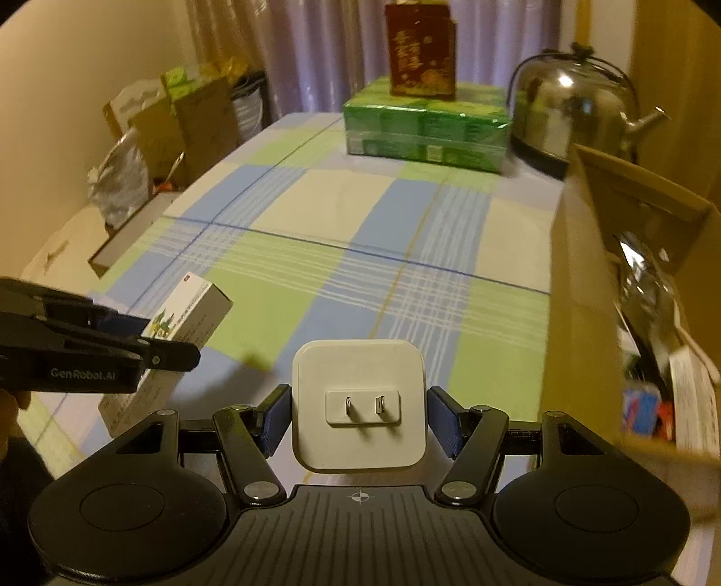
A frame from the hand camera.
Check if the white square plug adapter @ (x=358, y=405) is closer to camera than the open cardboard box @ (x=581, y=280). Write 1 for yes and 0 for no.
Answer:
1
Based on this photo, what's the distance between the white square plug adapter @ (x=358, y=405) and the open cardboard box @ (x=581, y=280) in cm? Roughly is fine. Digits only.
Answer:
19
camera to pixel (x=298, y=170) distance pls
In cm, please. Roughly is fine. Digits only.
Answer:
52
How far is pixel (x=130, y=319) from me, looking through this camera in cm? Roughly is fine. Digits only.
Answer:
20
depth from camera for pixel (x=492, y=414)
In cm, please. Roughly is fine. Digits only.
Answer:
10
